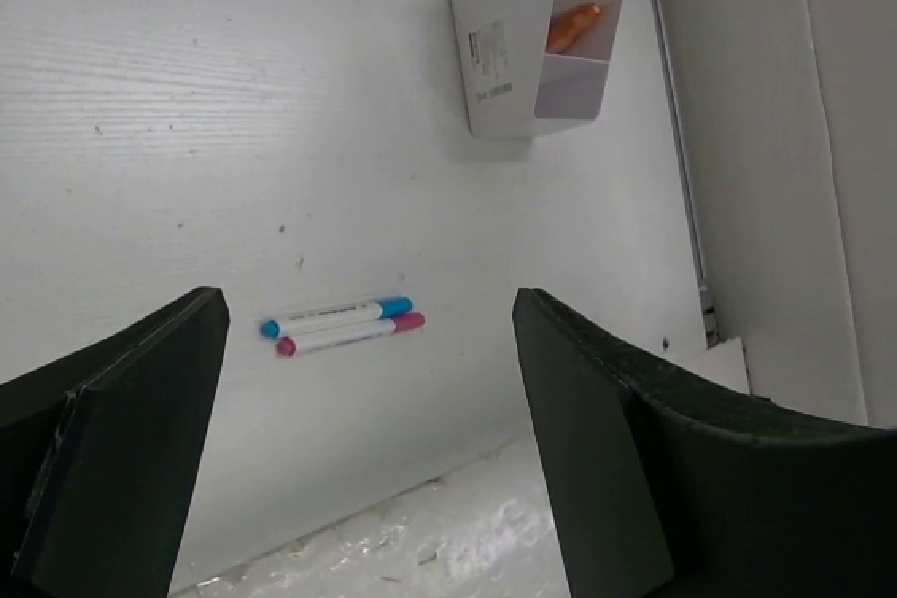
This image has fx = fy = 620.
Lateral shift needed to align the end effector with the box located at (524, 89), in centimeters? right 11.2 cm
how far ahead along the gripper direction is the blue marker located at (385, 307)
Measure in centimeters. approximately 17.0 cm
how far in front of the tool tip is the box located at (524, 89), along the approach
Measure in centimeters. approximately 32.0 cm
